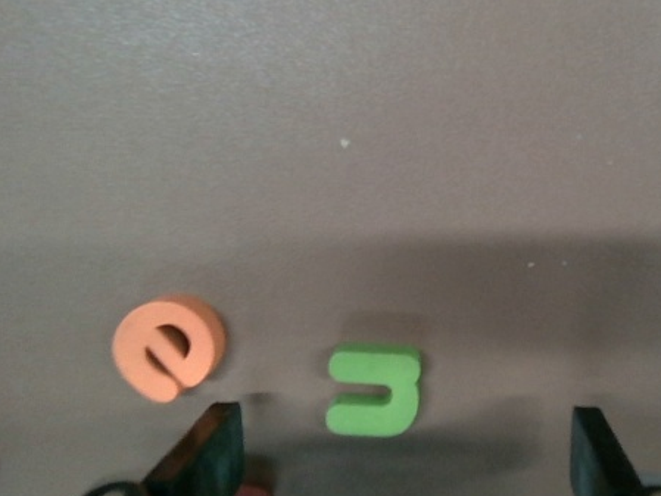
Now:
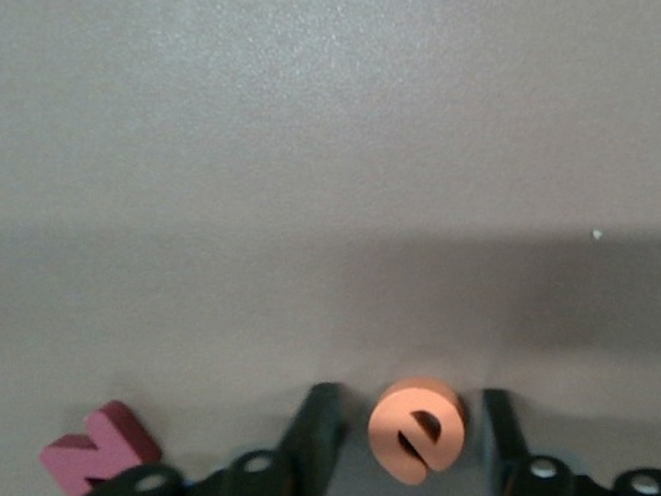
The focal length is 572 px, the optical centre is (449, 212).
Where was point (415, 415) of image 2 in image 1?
[162, 330]
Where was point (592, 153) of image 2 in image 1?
[334, 61]
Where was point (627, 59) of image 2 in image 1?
out of view
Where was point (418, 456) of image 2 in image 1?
[167, 372]
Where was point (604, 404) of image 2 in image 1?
[361, 314]
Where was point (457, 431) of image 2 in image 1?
[206, 345]
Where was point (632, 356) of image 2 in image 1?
[385, 265]
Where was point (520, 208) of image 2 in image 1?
[265, 117]
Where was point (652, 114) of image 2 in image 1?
[392, 21]
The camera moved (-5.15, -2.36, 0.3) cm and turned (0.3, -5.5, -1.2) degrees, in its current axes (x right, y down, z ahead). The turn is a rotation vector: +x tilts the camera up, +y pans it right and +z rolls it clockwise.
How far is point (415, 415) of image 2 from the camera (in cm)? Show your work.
Same point in image 1: (162, 330)
Lens distortion: small
Corrected for the turn = (162, 330) rotated by (-0.3, 5.5, 1.2) degrees = (225, 323)
Disparity in x = 225 − 415 = -190 px
Pixels from centre = 225 − 449 = -224 px
Depth = (focal length × move right − pixels from centre × move ahead) ÷ disparity = (572 × (-5.15) − (-224) × 0.3) ÷ (-190) = (-2945.8 − (-67.2)) ÷ (-190) = -2878.6 ÷ (-190) = 15.2 cm
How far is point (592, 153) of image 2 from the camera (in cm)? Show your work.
Same point in image 1: (334, 61)
Lens distortion: small
Corrected for the turn = (334, 61) rotated by (-0.3, 5.5, 1.2) degrees = (393, 65)
Disparity in x = 393 − 592 = -199 px
Pixels from centre = 393 − 449 = -56 px
Depth = (focal length × move right − pixels from centre × move ahead) ÷ disparity = (572 × (-5.15) − (-56) × 0.3) ÷ (-199) = (-2945.8 − (-16.8)) ÷ (-199) = -2929 ÷ (-199) = 14.7 cm
